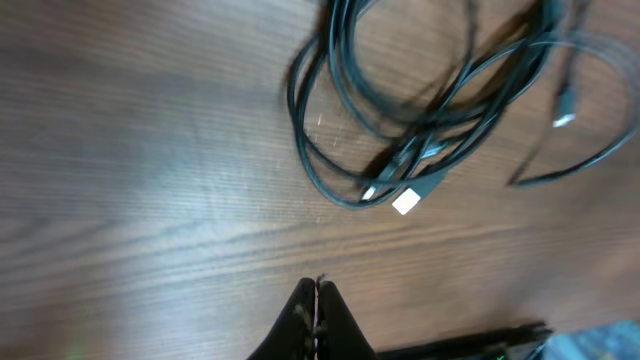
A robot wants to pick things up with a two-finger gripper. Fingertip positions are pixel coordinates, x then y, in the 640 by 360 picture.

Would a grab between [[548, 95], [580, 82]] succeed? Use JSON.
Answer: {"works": false, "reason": "slips"}

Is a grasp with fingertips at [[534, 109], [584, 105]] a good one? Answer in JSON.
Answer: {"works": true}

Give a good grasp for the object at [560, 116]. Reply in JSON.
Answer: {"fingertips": [[542, 111], [578, 102]]}

